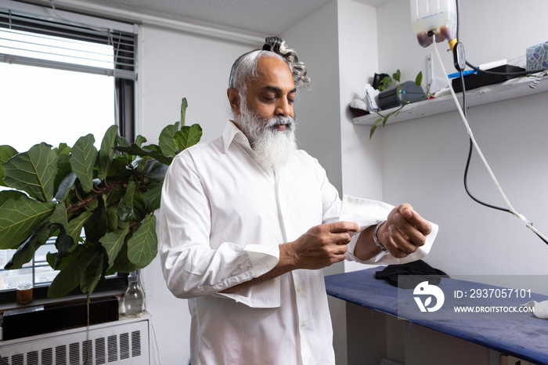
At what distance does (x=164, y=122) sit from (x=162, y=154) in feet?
3.19

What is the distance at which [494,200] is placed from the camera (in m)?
1.91

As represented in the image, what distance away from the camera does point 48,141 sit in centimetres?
236

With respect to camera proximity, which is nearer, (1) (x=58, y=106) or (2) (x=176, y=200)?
(2) (x=176, y=200)

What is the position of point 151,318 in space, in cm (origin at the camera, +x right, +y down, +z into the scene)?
(-79, 88, 236)

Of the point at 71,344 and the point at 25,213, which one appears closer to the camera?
the point at 25,213

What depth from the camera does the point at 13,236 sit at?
53.0 inches

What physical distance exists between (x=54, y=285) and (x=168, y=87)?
1603 millimetres

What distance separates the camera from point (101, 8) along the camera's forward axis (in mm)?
2375

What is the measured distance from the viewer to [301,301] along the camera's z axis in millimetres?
1034

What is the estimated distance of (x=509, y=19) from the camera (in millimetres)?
1848

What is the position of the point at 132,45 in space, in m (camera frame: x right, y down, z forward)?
(-1.00, -0.96, 2.58)

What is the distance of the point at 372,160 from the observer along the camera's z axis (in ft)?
8.43

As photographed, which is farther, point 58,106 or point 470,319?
point 58,106

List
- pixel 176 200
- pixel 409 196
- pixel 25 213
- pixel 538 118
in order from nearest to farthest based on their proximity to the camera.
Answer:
pixel 176 200 < pixel 25 213 < pixel 538 118 < pixel 409 196

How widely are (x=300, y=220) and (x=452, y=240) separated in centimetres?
141

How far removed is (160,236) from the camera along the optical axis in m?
1.00

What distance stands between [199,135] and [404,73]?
4.85ft

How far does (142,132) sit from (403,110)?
5.67 feet

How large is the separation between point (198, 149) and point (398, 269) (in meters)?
1.42

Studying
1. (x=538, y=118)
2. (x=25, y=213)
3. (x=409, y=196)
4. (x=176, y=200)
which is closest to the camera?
(x=176, y=200)

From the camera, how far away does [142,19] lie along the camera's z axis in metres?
2.53

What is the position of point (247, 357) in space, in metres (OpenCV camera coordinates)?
(-0.07, 0.48, 1.00)
